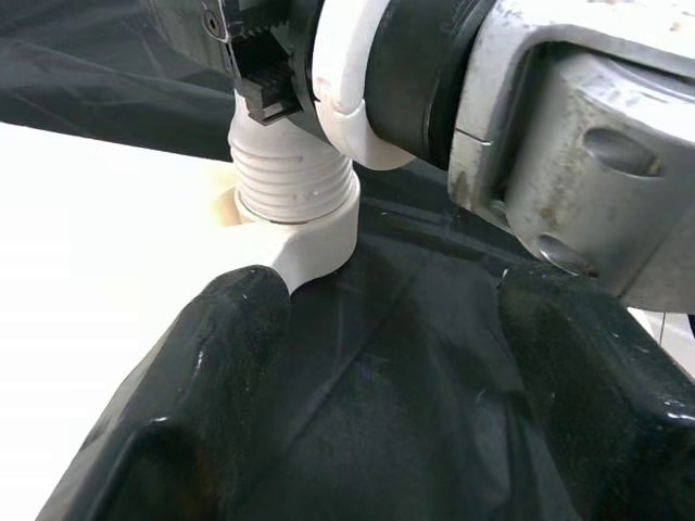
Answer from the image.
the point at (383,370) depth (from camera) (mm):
189
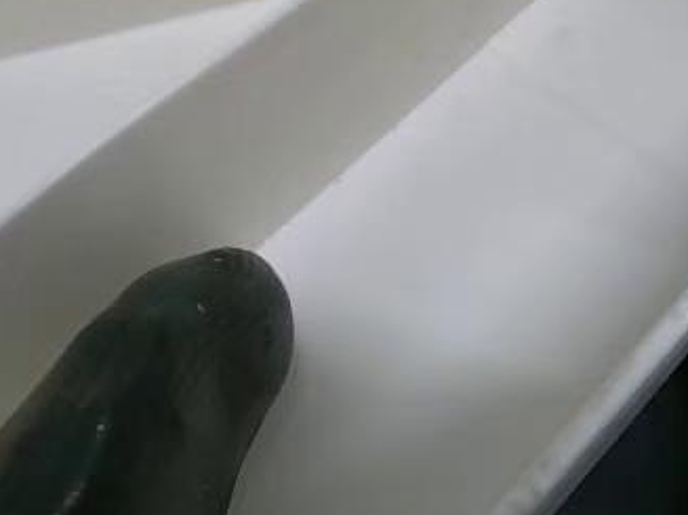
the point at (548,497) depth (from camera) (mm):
66
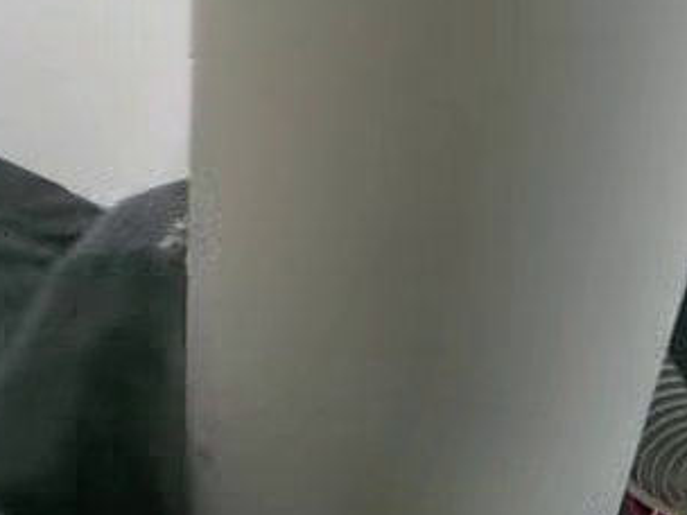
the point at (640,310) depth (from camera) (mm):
60
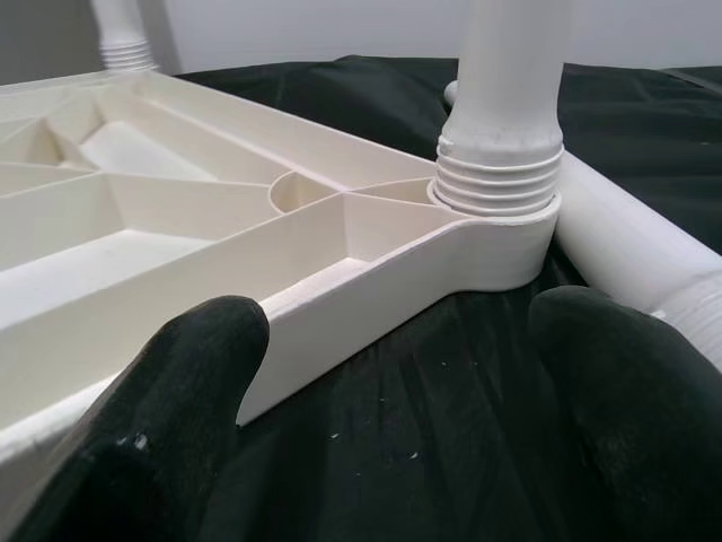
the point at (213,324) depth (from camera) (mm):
74
